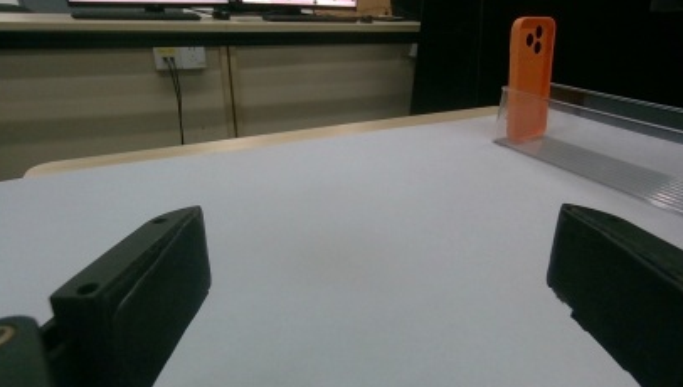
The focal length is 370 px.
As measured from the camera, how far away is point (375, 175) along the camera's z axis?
0.38 meters

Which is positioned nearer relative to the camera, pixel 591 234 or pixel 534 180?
pixel 591 234

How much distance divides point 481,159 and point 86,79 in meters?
1.32

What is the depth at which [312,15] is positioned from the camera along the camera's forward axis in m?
1.74

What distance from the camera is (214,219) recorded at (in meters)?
0.30

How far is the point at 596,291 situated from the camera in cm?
7.6

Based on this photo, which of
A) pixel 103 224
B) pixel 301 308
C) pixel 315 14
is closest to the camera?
pixel 301 308

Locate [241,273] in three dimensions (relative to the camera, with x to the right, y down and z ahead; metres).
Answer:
(-0.067, 0.054, 0.245)

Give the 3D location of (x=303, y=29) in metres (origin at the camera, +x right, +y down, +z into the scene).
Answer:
(-0.127, -0.548, 1.223)

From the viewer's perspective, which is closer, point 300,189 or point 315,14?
point 300,189

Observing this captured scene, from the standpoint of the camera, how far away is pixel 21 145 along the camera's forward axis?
1.19 meters

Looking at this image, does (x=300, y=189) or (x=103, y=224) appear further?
(x=300, y=189)

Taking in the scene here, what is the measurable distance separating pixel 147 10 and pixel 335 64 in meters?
0.83

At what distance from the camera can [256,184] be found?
0.36 metres

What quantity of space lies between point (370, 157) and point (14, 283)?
32.8cm

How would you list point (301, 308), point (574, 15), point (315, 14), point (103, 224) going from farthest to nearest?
1. point (315, 14)
2. point (574, 15)
3. point (103, 224)
4. point (301, 308)

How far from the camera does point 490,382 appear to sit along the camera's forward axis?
0.592ft

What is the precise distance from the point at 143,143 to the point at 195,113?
0.737 ft

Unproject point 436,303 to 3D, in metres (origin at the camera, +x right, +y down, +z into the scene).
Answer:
(0.059, 0.069, 0.227)

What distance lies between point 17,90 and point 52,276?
1268mm

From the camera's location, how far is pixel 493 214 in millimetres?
324

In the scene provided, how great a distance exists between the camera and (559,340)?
0.20 m

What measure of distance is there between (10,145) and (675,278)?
159.8 cm
